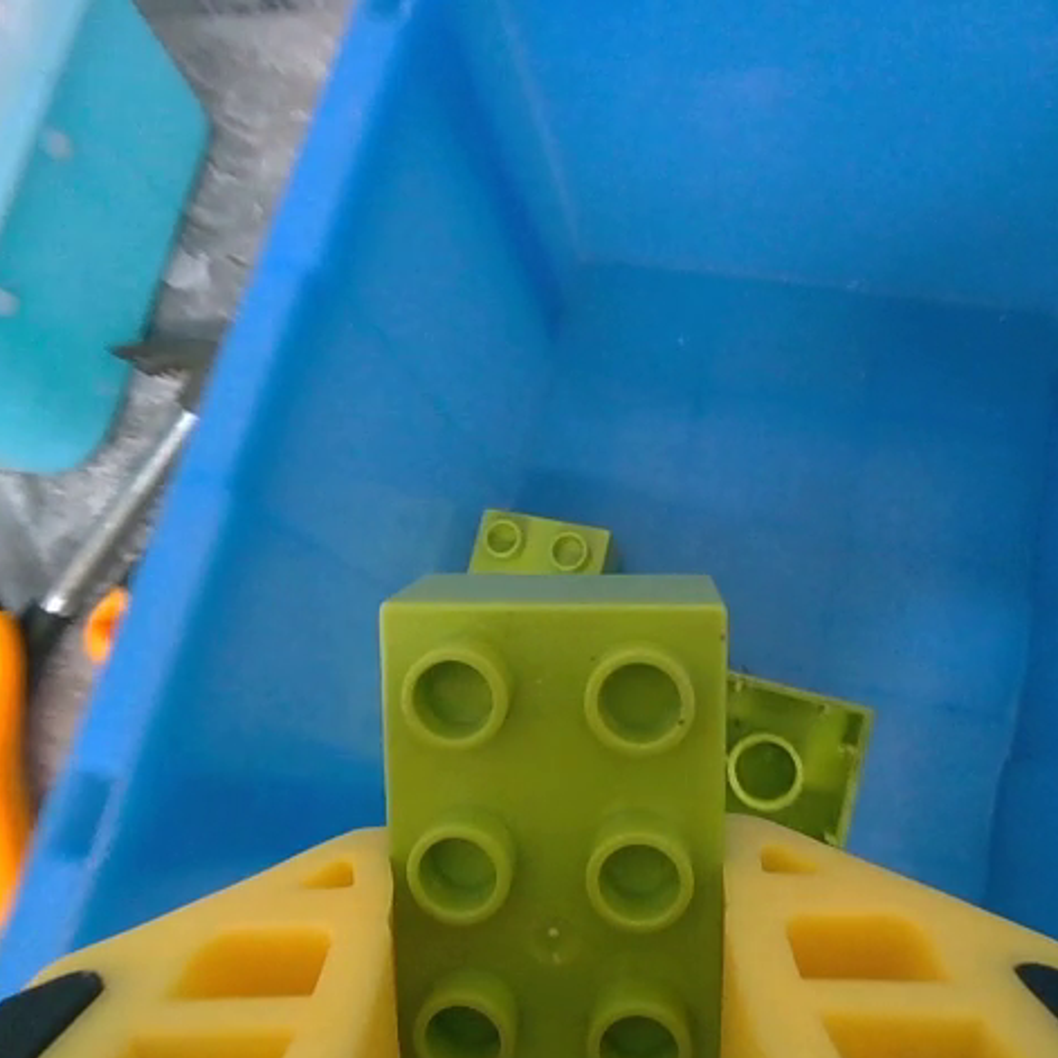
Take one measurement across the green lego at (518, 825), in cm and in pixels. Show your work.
Real size ~ 3.0 cm
Opposite edges: (387, 825), (722, 825)
Apparent size = 722 - 387 = 335 px
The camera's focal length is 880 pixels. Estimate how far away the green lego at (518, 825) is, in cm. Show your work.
Depth = focal length * real size / apparent size = 880 * 3.0 / 335 = 7.9 cm
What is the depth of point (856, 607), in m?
0.205
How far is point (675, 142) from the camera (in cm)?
19.2
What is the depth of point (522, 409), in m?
0.229
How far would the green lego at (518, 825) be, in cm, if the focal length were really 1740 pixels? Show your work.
Depth = focal length * real size / apparent size = 1740 * 3.0 / 335 = 15.6 cm
